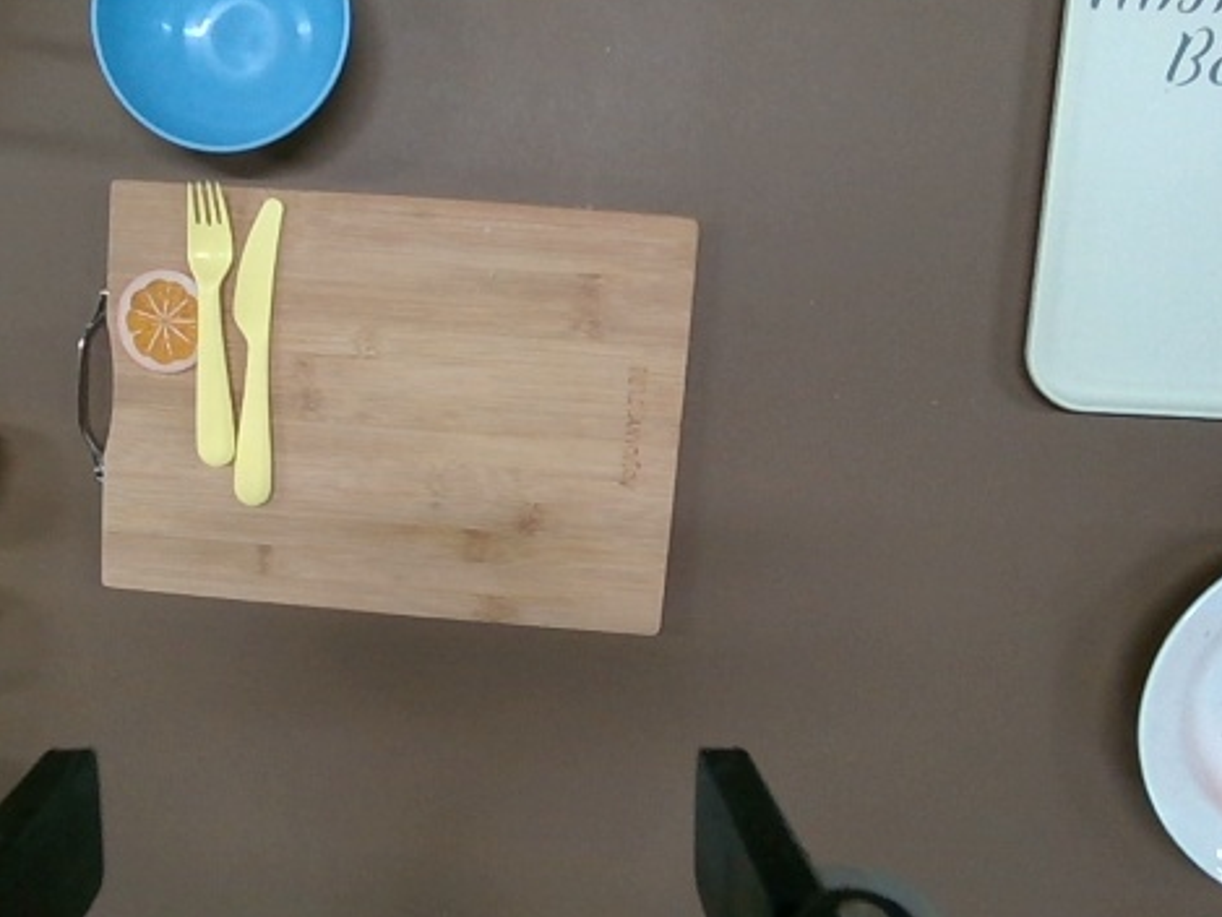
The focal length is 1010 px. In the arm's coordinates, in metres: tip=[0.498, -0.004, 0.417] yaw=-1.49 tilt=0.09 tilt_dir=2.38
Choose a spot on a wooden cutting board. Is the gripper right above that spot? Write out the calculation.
Wooden cutting board: pixel (483, 358)
Going straight down, the gripper lands at: (496, 391)
Error right in the picture ≈ -0.008 m
Error up in the picture ≈ 0.019 m
Picture right, in the arm's axes = (cos(yaw), sin(yaw)) = (cos(-1.49), sin(-1.49)) = (0.081, -0.997)
Picture up, in the arm's axes = (-sin(yaw), cos(yaw)) = (0.997, 0.081)
Move = error right · picture right + error up · picture up = -0.008 · (0.081, -0.997) + 0.019 · (0.997, 0.081) = (0.018, 0.010) m
Target = tip + move = (0.498, -0.004) + (0.018, 0.010) = (0.516, 0.006) m
Length of the move = √(0.018² + 0.010²) = 0.021 m
Lined up (within 0.02 m)? 0.021 ≥ 0.02, so no
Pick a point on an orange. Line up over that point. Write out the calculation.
Orange: pixel (157, 300)
Going straight down, the gripper lands at: (496, 391)
Error right in the picture ≈ -0.190 m
Error up in the picture ≈ 0.053 m
Picture right, in the arm's axes = (cos(yaw), sin(yaw)) = (cos(-1.49), sin(-1.49)) = (0.081, -0.997)
Picture up, in the arm's axes = (-sin(yaw), cos(yaw)) = (0.997, 0.081)
Move = error right · picture right + error up · picture up = -0.190 · (0.081, -0.997) + 0.053 · (0.997, 0.081) = (0.037, 0.194) m
Target = tip + move = (0.498, -0.004) + (0.037, 0.194) = (0.535, 0.190) m
Length of the move = √(0.037² + 0.194²) = 0.197 m
Already lined up (within 0.02 m)? 0.197 ≥ 0.02, so no
